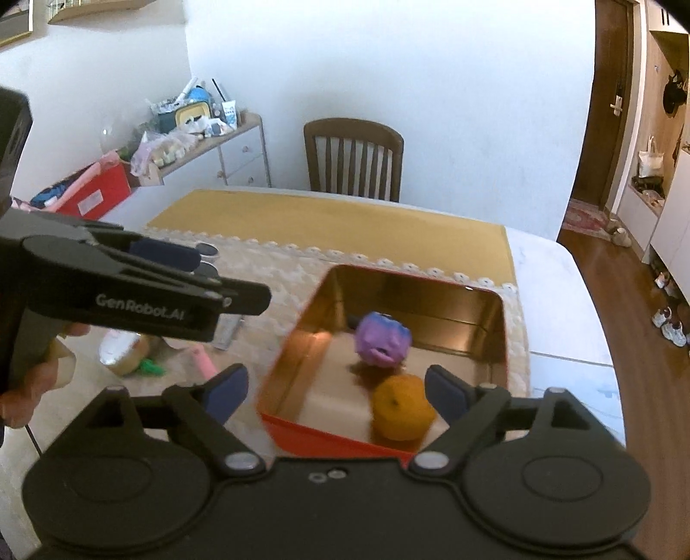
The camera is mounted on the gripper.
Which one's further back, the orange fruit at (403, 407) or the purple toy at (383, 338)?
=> purple toy
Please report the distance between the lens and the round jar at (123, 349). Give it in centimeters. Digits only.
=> 28.5
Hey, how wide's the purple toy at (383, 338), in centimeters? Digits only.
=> 5.0
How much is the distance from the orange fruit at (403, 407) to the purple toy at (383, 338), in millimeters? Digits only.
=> 67
